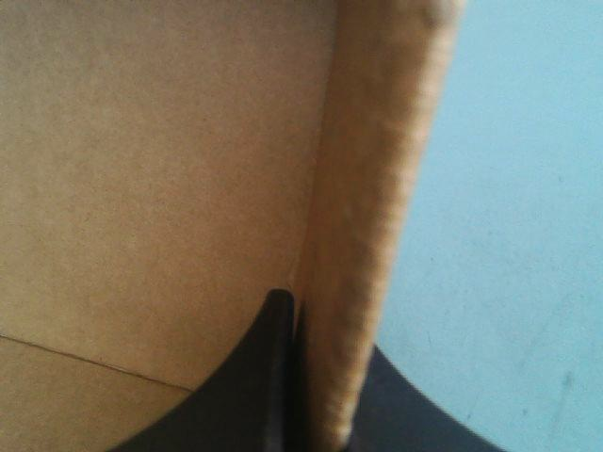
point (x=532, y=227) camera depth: 33 cm.
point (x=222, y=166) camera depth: 16 cm.
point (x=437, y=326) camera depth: 32 cm.
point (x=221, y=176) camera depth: 16 cm.
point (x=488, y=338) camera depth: 32 cm.
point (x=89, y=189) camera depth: 16 cm.
